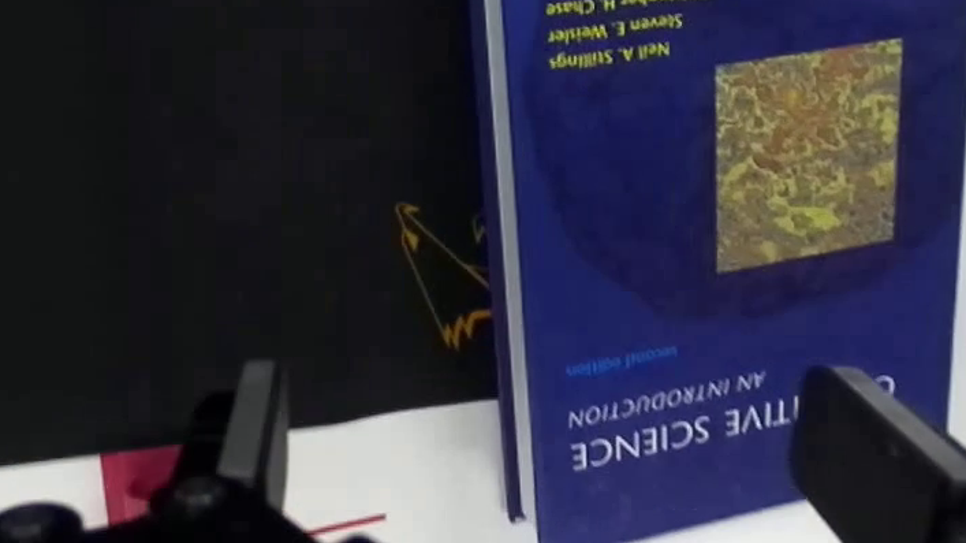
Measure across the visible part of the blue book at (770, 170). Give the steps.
Physical size ~ 18.3 cm
Edges: (485, 191), (964, 156)
Size in pixels = sqrt((964 - 485)**2 + (191 - 156)**2) = 480 px
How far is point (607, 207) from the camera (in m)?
0.32
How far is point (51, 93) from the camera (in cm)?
31.1
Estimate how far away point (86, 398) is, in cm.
34.1
